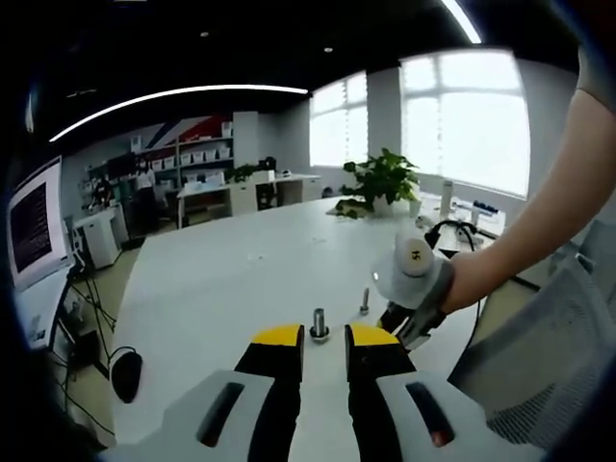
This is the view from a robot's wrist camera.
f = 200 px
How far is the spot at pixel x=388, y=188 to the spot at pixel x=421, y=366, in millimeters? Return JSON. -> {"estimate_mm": 831}
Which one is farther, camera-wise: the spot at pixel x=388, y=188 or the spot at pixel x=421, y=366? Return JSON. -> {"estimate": "spot at pixel x=388, y=188"}
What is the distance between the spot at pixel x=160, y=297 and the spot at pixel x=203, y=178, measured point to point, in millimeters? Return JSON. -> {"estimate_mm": 5072}
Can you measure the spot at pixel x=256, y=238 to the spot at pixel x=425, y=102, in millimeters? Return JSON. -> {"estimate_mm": 2753}
